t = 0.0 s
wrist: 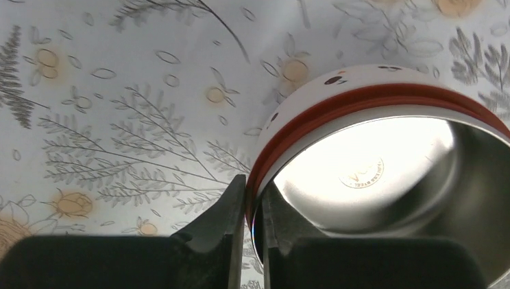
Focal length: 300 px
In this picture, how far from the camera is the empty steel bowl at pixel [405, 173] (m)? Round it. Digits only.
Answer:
0.15
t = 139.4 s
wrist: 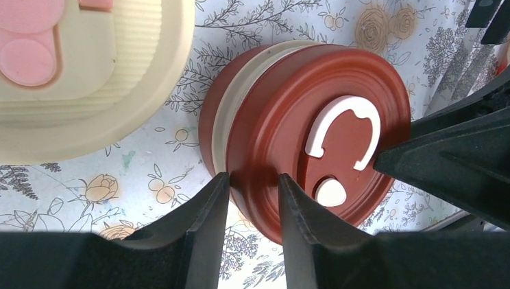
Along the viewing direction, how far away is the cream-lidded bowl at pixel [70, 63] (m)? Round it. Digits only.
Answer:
0.10
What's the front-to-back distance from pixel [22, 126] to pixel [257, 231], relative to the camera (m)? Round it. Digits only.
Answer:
0.14
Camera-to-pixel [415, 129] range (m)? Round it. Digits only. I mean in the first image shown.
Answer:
0.14
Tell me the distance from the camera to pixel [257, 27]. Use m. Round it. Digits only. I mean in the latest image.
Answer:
0.20
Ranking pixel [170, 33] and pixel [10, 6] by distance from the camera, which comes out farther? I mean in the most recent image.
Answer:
pixel [170, 33]
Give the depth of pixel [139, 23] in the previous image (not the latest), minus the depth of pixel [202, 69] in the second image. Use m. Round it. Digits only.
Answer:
-0.06
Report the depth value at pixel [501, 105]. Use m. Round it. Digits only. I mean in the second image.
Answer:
0.18
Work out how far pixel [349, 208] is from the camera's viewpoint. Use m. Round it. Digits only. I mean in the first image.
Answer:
0.17
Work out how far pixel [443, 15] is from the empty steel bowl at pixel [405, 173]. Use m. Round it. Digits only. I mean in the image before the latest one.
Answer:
0.08
